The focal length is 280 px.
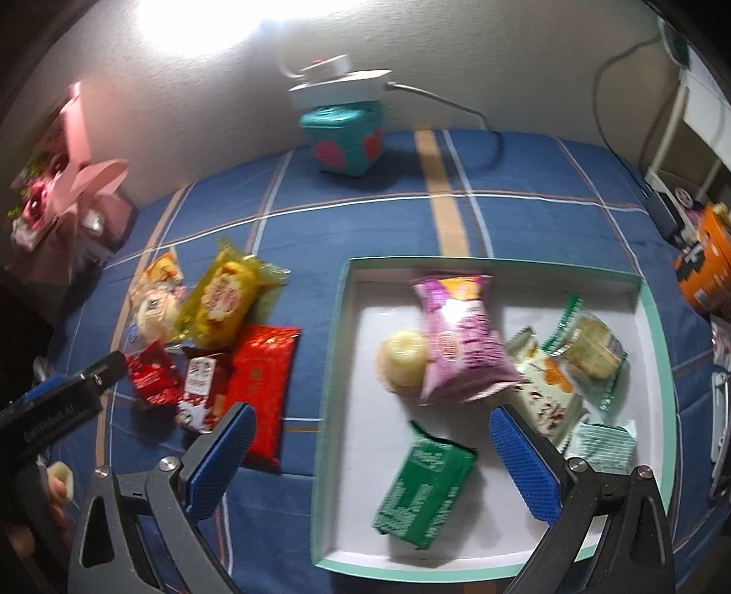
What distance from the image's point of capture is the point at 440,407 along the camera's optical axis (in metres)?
0.19

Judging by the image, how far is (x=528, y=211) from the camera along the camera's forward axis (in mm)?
253

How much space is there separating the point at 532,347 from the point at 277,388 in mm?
197

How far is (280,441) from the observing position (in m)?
0.20

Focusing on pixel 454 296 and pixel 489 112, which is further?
pixel 489 112

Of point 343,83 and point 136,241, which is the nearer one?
point 343,83

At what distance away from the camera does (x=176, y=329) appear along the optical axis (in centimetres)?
20.8

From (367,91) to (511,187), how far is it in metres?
0.20

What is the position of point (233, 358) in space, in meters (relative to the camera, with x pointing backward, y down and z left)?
(-0.218, 0.032, 0.116)

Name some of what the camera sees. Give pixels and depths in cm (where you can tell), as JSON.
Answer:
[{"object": "green packet", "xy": [424, 489], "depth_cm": 14.5}, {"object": "orange cup-noodle tub", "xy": [706, 265]}, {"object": "pale round cake", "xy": [404, 360], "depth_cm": 17.4}, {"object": "purple packet", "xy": [461, 338], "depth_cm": 16.1}, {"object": "teal box", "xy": [347, 136], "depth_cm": 25.6}, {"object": "flat red packet", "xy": [260, 379], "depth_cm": 21.0}]

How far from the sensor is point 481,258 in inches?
7.93

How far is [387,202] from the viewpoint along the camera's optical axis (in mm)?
282

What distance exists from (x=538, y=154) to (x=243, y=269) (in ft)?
1.34

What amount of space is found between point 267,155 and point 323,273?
281 mm

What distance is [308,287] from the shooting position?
0.25 metres

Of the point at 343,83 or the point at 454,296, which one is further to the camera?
the point at 343,83

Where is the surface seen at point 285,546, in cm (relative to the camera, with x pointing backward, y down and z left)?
(-15.8, 17.4, 6.5)

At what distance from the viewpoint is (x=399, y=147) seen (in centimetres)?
32.9
